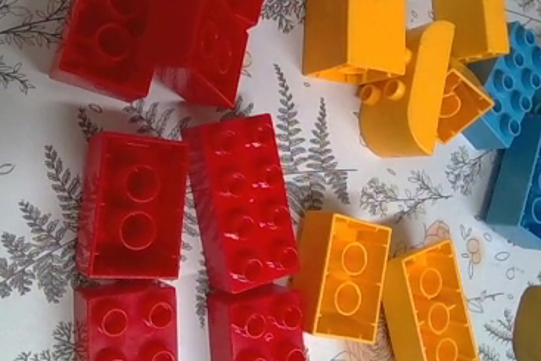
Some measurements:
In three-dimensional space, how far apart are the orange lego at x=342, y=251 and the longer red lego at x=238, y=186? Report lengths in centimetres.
It comes to 5 centimetres.
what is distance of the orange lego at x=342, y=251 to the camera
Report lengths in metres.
It's about 0.23 metres away.
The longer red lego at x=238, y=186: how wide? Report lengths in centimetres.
I'd estimate 3 centimetres.
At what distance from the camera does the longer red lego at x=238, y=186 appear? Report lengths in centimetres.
22 centimetres or so.
